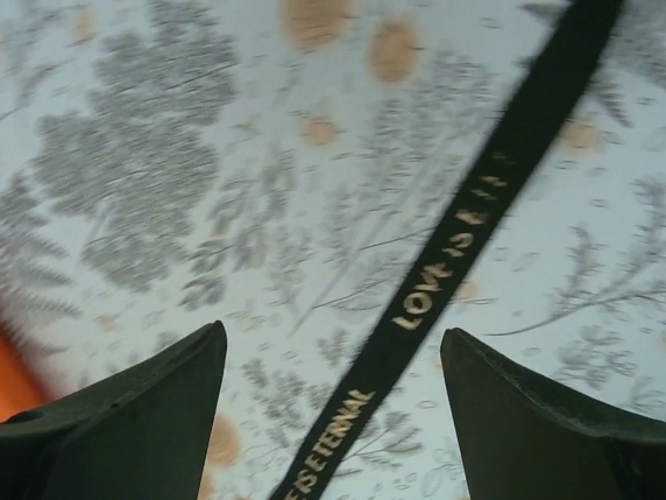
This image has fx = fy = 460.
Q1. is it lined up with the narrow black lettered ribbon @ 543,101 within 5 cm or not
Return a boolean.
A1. False

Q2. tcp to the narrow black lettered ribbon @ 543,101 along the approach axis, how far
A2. Approx. 88 mm.

